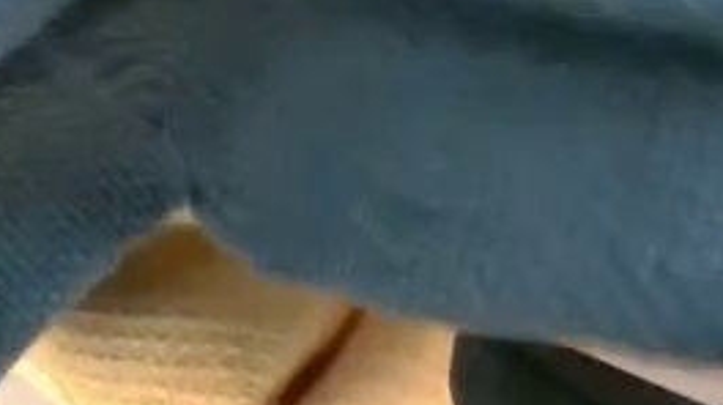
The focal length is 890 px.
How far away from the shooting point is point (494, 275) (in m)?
0.102

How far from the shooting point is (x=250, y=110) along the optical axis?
0.101m

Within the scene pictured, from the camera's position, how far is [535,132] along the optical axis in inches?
4.01

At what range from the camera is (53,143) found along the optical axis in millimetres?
98

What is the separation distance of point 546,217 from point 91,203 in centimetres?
5.0

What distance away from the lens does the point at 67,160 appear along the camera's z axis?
9.8 centimetres

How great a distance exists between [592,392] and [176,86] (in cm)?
5.2

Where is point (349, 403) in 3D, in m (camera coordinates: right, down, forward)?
(-0.002, 0.029, 0.130)

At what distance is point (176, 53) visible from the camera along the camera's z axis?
97 millimetres

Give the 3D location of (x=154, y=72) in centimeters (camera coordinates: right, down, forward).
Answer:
(-2.3, -1.5, 9.7)

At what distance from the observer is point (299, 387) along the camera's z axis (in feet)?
0.420

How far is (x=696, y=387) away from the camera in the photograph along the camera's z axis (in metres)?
0.155

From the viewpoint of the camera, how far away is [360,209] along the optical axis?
0.339ft

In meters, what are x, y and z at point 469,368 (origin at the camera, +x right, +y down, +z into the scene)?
(0.012, 0.019, 0.108)
